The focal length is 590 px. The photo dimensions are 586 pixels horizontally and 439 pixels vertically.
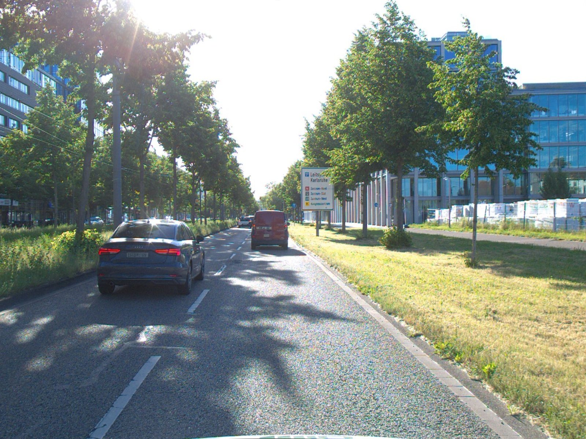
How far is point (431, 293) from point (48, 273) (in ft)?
25.2

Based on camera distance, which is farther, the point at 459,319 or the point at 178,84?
the point at 178,84

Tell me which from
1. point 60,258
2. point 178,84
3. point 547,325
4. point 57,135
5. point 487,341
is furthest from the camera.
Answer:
point 57,135

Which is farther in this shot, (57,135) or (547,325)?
(57,135)

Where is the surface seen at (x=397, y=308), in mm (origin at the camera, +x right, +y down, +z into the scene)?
(1598, 1305, 9094)

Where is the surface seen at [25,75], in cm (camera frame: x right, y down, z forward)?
(-836, -428, 1819)

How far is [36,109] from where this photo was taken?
4653 centimetres

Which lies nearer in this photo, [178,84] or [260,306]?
[260,306]

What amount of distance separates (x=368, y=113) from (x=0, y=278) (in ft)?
68.8

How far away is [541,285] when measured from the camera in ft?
42.5

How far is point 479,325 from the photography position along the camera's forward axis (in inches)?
306

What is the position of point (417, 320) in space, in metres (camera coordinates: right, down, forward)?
(1.68, 1.30, 8.04)

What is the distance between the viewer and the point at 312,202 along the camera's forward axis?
43.0 metres

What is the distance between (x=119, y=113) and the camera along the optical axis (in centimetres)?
2236

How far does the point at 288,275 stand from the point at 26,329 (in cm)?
793

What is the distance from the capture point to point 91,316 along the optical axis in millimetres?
8822

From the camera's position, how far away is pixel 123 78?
62.9 feet

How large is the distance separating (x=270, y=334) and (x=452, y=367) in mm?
2485

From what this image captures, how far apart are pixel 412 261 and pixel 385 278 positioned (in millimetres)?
6773

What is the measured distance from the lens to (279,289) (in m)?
12.3

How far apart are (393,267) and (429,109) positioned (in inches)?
456

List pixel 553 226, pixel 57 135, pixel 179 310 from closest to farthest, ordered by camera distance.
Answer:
pixel 179 310 < pixel 553 226 < pixel 57 135

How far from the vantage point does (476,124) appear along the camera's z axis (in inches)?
651
